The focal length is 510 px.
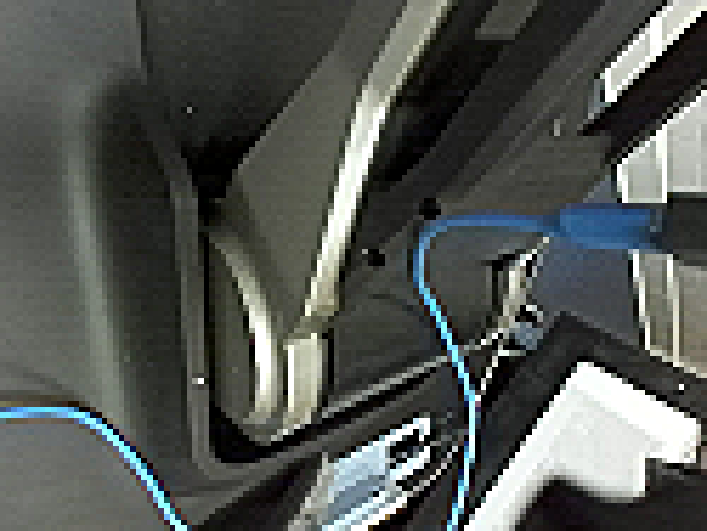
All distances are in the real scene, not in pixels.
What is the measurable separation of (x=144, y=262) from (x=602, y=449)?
843mm

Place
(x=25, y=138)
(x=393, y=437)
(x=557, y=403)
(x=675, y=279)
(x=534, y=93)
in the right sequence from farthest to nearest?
(x=675, y=279)
(x=557, y=403)
(x=393, y=437)
(x=25, y=138)
(x=534, y=93)

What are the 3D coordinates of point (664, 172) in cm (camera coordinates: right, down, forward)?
(73.5, -22.1, 116.1)

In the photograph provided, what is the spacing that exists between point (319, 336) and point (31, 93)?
0.16 metres

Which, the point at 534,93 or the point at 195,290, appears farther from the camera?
the point at 195,290

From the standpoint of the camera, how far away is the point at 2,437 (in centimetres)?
23.6

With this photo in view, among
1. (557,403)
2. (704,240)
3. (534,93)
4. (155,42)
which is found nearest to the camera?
(704,240)

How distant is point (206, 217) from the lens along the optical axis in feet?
0.79

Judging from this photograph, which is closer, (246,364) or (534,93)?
(534,93)

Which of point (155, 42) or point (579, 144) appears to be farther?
point (155, 42)

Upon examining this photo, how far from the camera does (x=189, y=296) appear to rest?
0.778 ft

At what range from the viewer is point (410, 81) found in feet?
0.56

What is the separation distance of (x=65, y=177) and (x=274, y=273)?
0.342 feet

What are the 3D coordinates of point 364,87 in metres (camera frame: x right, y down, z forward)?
(0.004, -0.061, 0.174)

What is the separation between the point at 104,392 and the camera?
0.26 metres

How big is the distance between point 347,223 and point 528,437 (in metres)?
0.83

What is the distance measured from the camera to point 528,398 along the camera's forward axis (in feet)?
3.05

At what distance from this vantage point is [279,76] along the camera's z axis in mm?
310

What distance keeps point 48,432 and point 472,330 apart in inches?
8.91

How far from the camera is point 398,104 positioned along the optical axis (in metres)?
0.18

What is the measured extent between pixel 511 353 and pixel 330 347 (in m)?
0.89

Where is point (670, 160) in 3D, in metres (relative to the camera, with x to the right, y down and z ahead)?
(0.723, -0.240, 1.122)

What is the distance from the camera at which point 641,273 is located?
1.56 m
